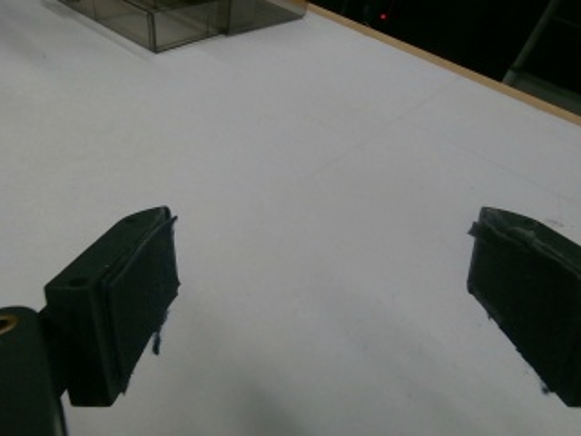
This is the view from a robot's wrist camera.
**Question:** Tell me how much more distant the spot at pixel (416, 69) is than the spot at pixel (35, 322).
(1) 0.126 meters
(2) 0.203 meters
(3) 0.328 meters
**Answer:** 3

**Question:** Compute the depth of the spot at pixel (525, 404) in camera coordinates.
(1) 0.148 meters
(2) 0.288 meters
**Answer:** 1

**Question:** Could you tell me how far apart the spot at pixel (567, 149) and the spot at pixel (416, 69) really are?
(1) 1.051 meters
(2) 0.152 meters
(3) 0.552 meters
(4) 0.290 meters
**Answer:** 2

